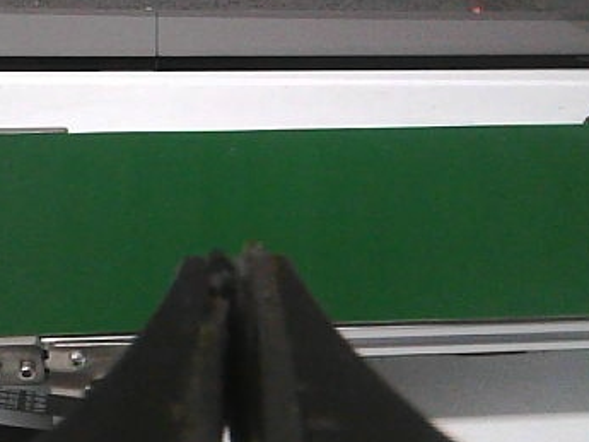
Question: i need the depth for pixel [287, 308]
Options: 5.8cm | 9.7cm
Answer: 9.7cm

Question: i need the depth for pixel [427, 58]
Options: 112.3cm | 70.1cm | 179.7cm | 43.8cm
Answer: 70.1cm

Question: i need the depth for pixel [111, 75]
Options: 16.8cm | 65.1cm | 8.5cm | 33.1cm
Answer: 65.1cm

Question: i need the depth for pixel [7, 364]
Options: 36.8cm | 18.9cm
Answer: 36.8cm

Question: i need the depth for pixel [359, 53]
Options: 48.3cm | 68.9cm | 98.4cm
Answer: 68.9cm

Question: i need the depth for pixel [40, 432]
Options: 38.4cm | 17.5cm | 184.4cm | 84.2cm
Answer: 38.4cm

